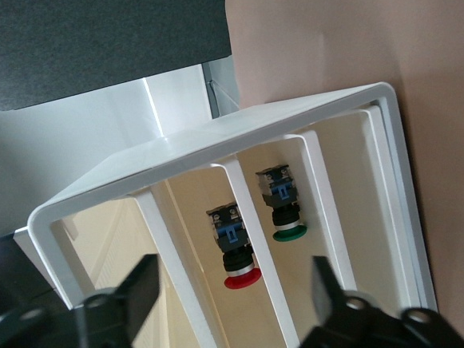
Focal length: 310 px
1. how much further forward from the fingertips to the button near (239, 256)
About 0.130 m.
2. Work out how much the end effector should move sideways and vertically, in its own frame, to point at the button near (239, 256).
Left: 0.003 m and down: 0.042 m.
